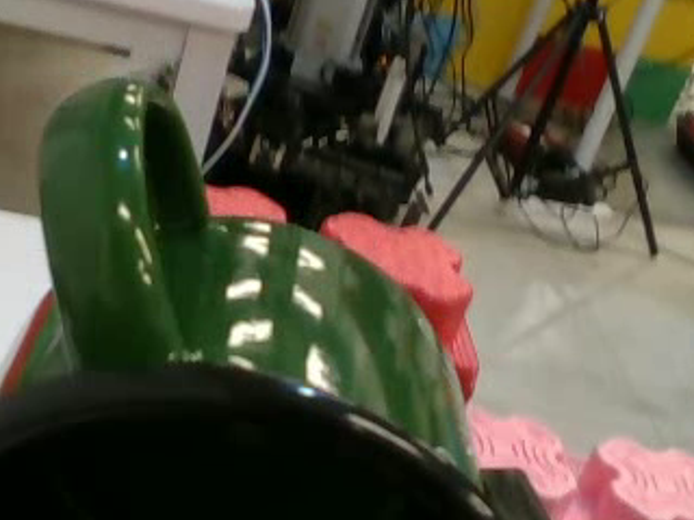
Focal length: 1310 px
I'd like the distance from the camera to the green mug at (x=194, y=516). (in metres) Round it. Number only.
0.2
Find the depth of the spot at pixel (x=319, y=211). (in metres) Round it. Number only.
2.3
Would you say the spot at pixel (x=454, y=174) is behind the spot at pixel (x=369, y=154), depth-wise, from the camera's view? True or false?
True
distance camera the spot at pixel (x=480, y=46)
(in metres) Round it. Number only.
3.3
